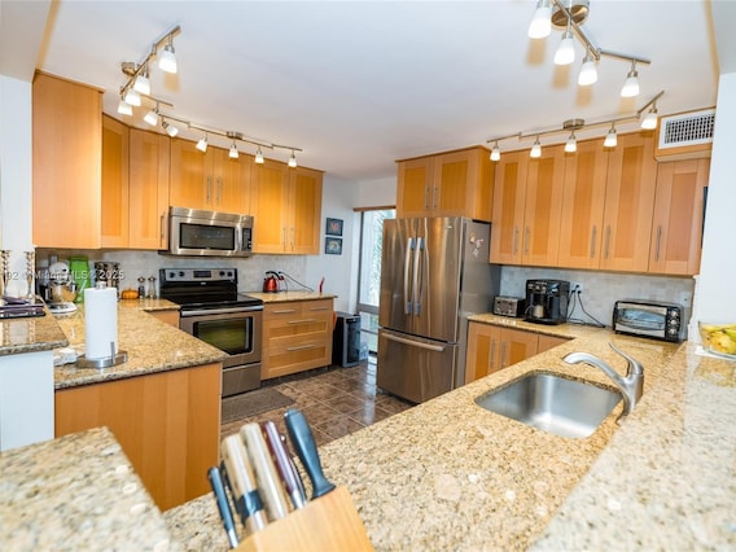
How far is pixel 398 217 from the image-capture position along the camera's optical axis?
3754 millimetres

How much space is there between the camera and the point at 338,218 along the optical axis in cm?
504

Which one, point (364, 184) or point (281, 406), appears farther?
point (364, 184)

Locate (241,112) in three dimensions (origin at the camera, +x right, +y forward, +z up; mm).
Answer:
(-873, 2641, 1134)

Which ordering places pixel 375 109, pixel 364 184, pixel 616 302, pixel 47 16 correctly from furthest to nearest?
1. pixel 364 184
2. pixel 616 302
3. pixel 375 109
4. pixel 47 16

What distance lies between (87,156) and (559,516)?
112 inches

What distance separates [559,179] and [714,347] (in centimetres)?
191

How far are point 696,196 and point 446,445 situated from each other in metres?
2.59

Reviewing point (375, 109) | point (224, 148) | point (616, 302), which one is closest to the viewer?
point (375, 109)

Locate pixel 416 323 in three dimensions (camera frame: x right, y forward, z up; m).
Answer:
(0.44, 3.41, -0.43)

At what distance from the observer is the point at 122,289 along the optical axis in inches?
135

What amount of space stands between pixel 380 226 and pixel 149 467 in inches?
158

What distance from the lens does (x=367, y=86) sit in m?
2.12

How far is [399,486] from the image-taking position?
821mm

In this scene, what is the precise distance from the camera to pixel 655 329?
2.59 metres

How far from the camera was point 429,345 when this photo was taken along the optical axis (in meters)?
3.31

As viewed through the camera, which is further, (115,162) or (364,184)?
(364,184)

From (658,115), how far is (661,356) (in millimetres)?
1493

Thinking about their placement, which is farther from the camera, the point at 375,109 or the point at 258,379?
the point at 258,379

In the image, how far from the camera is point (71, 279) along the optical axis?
8.65 ft

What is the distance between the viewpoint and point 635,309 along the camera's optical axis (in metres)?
2.67

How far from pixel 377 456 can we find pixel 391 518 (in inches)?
8.9

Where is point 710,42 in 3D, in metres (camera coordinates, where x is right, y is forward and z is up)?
(1.40, 1.53, 0.95)
